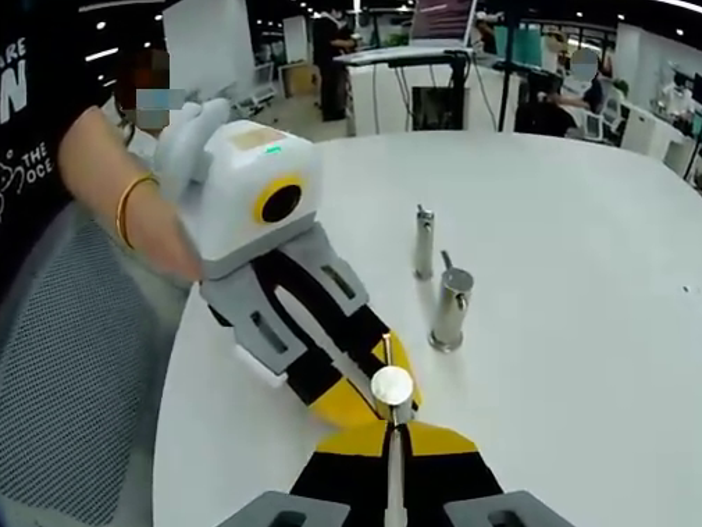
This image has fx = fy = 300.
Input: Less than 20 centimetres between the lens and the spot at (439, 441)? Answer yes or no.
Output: yes
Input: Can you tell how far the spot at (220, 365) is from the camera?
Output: 21.4 centimetres
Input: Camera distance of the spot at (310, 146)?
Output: 12.8 centimetres
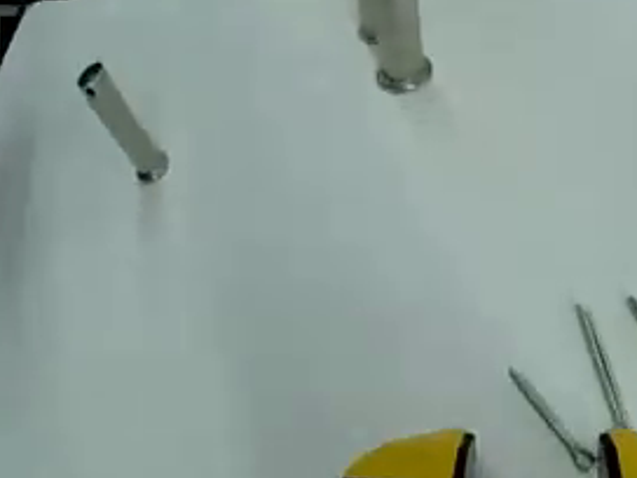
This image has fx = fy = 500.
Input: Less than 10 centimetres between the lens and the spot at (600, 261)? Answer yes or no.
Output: no
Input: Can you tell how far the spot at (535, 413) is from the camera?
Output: 13.3 centimetres
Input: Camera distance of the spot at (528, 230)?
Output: 16.4 centimetres
